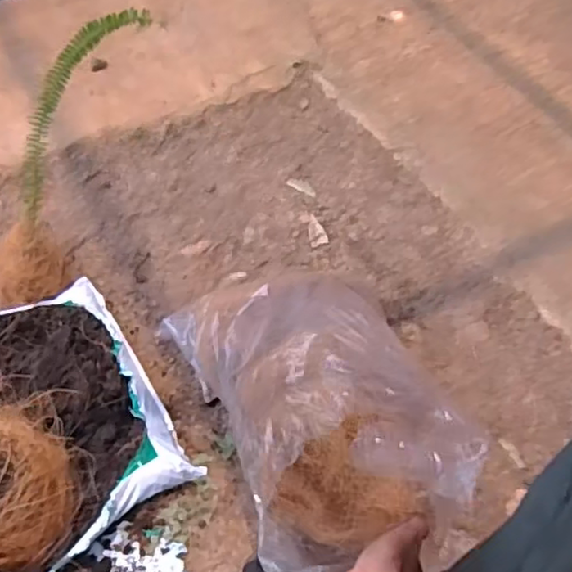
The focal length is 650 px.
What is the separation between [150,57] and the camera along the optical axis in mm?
1230

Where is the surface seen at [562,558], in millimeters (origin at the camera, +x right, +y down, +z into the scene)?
(182, 186, 467)

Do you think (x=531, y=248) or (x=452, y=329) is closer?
(x=452, y=329)

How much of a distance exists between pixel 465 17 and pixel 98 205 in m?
0.82

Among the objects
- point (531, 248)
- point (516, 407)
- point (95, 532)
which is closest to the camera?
point (95, 532)

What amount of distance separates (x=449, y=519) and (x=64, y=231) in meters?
0.70

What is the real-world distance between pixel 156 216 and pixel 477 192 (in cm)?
51.6

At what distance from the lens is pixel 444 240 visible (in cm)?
108.6

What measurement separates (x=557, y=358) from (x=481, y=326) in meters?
0.10

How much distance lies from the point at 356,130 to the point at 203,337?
54.3 centimetres

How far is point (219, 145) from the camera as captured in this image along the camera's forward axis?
3.811 ft

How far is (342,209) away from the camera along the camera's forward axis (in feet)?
3.60

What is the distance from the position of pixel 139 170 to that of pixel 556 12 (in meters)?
0.87

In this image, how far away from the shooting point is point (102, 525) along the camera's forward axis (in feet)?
2.33

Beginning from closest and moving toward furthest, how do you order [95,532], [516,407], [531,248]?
1. [95,532]
2. [516,407]
3. [531,248]

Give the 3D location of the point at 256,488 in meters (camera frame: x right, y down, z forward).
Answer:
(-0.033, 0.213, 0.673)

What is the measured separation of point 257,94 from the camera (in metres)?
1.23

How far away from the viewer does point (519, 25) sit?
1.38m

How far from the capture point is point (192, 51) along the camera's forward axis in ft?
4.10

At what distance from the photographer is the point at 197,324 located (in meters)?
0.86

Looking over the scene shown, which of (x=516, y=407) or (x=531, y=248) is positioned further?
(x=531, y=248)

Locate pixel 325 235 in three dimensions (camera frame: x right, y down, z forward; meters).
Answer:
(0.054, -0.077, 1.074)
